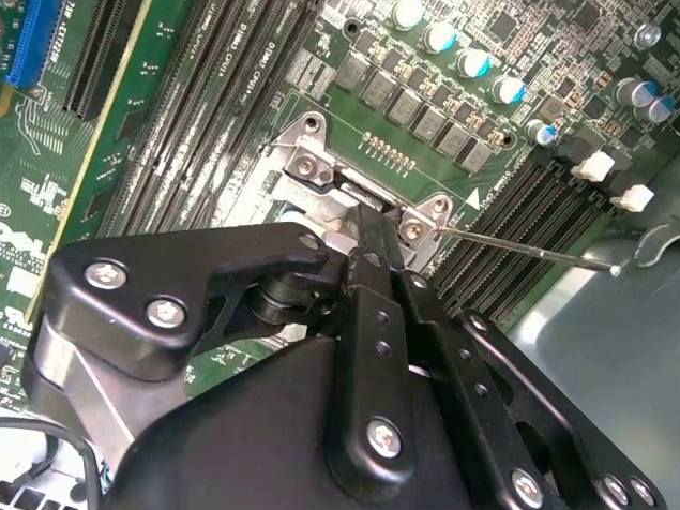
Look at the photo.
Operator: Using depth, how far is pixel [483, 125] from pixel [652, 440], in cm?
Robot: 11.1cm
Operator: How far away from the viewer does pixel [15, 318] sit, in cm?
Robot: 18.0cm
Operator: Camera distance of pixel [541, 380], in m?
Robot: 0.106m
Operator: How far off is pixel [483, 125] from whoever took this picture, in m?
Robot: 0.149m
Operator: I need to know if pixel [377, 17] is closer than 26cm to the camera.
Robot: yes
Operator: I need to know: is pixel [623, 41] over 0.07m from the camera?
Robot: yes
